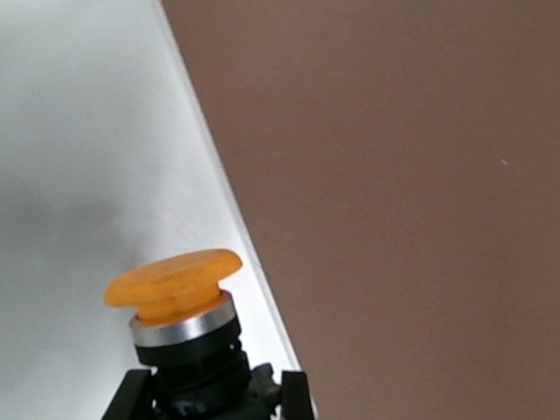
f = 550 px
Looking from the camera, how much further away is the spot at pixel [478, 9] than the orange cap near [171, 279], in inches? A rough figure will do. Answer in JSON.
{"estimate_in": 16}
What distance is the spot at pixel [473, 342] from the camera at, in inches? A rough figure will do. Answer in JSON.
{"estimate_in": 20}
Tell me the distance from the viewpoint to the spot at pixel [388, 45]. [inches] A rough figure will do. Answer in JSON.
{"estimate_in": 21}
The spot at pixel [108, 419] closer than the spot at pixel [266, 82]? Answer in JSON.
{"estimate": true}
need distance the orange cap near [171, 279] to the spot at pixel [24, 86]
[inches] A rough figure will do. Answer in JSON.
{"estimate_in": 6}
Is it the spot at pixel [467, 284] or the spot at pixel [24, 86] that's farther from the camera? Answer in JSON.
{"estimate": "spot at pixel [467, 284]"}
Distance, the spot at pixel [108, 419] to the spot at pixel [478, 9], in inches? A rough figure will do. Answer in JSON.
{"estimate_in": 22}
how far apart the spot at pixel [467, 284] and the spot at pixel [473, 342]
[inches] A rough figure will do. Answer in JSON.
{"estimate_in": 2}
